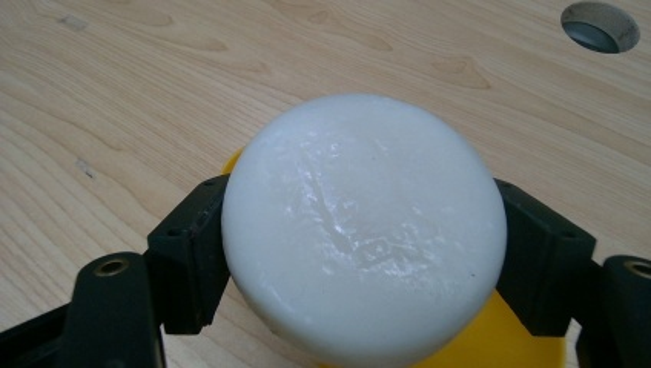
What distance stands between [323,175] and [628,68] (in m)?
0.256

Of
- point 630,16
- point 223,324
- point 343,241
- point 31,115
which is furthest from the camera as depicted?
point 630,16

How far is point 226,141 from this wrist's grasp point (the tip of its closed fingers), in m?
0.111

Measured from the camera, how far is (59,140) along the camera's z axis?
0.200m

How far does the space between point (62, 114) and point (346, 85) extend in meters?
0.179

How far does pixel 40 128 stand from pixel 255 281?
0.222 m

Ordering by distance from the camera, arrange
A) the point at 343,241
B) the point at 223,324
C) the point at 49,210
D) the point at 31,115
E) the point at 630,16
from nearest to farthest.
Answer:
the point at 343,241 → the point at 223,324 → the point at 49,210 → the point at 31,115 → the point at 630,16

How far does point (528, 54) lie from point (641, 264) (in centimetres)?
20.0

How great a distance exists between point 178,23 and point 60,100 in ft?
0.304

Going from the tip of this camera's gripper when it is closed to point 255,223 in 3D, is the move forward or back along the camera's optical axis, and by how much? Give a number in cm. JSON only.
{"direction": "back", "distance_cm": 4.8}

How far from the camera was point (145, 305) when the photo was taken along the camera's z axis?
0.055m

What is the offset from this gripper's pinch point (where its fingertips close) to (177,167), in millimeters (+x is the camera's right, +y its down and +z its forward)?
(-93, -16, 77)

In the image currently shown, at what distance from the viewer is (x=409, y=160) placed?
0.067 meters

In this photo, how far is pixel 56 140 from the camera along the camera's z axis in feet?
0.655

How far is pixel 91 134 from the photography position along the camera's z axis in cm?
20.0

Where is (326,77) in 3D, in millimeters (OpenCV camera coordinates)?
(1, -69, 215)

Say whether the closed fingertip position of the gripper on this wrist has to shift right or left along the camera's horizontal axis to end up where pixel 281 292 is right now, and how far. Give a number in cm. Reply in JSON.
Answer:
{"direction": "left", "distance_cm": 1.6}

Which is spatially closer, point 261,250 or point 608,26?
point 261,250

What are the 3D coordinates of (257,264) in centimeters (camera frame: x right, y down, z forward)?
(-1.3, 1.5, 6.2)

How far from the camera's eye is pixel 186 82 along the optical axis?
21.5cm

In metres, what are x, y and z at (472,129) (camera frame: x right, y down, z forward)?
(0.087, -0.032, 0.196)

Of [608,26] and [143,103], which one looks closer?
[143,103]

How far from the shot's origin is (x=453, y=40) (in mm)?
226

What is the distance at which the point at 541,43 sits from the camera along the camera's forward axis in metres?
0.223

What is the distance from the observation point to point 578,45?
222 mm

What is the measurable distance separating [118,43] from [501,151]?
26.0cm

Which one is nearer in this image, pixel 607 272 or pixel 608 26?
pixel 607 272
